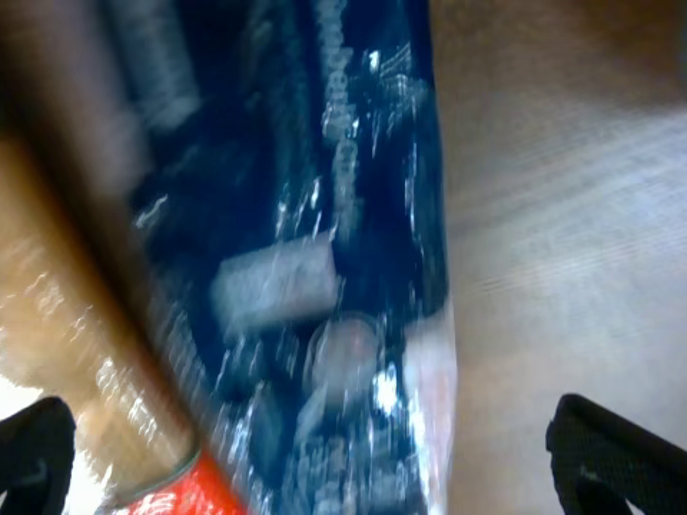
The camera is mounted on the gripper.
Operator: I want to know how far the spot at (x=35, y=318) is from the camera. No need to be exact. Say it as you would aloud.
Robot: One hundred thirty-five millimetres
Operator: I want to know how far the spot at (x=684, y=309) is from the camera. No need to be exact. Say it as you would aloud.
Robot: Two hundred nine millimetres
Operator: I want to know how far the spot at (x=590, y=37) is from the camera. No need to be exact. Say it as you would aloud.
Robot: One hundred forty-five millimetres
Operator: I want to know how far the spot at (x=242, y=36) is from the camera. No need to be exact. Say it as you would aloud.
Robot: One hundred twenty-four millimetres
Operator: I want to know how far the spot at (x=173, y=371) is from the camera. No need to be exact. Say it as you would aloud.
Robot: One hundred seventy-four millimetres
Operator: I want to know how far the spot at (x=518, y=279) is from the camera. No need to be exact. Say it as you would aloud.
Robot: One hundred eighty-six millimetres
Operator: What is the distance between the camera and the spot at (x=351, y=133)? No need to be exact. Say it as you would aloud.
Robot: One hundred thirty-seven millimetres
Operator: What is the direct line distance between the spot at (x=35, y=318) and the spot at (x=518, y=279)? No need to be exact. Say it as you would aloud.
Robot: One hundred seventy millimetres
